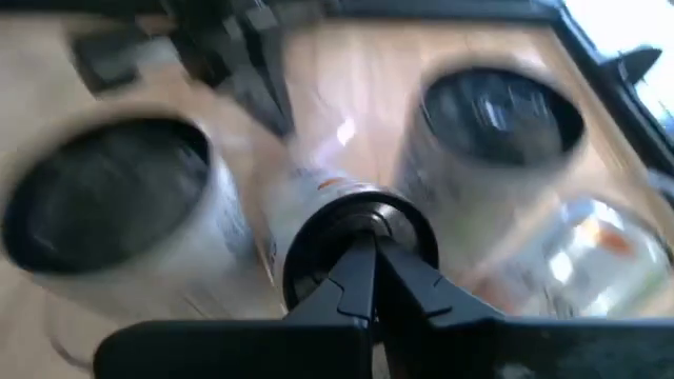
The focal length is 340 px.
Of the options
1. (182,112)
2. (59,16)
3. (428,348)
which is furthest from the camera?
(59,16)

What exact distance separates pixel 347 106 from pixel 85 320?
261mm

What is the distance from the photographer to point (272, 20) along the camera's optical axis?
214mm

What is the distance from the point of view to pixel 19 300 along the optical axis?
0.720 feet

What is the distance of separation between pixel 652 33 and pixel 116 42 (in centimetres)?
54.7

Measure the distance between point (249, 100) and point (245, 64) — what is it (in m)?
0.03

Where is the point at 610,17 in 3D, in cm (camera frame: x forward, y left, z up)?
(41.9, -33.0, 21.3)

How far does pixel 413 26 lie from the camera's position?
0.41 metres

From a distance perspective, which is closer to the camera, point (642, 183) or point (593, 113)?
point (642, 183)

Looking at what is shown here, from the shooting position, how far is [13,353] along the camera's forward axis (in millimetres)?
203

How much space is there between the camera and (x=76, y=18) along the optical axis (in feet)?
1.31

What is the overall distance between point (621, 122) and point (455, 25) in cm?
21.0

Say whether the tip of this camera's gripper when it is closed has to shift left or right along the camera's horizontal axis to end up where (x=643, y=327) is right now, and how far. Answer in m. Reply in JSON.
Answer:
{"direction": "right", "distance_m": 0.020}

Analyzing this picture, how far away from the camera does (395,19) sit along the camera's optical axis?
42.2 centimetres

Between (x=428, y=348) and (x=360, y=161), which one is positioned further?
(x=360, y=161)

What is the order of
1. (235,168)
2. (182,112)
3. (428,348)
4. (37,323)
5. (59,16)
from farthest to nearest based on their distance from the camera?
(59,16) → (182,112) → (235,168) → (37,323) → (428,348)

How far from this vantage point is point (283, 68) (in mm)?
227

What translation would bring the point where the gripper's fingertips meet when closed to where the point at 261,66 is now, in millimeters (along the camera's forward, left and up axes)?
(108, 63, 97)

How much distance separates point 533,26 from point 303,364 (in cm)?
50.9

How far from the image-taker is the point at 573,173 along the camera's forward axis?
0.969 ft

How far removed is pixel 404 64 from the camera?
1.216ft

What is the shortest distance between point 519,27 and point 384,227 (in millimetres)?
430

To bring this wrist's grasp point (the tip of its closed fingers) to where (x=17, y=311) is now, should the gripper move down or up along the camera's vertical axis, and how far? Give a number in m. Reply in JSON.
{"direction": "down", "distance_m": 0.059}

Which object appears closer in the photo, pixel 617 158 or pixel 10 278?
pixel 10 278

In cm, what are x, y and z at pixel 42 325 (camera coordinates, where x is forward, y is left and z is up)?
(21.2, 18.8, -8.5)

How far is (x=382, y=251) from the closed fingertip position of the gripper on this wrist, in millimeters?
19

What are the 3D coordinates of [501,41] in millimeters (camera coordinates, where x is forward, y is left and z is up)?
(403, -188, 176)
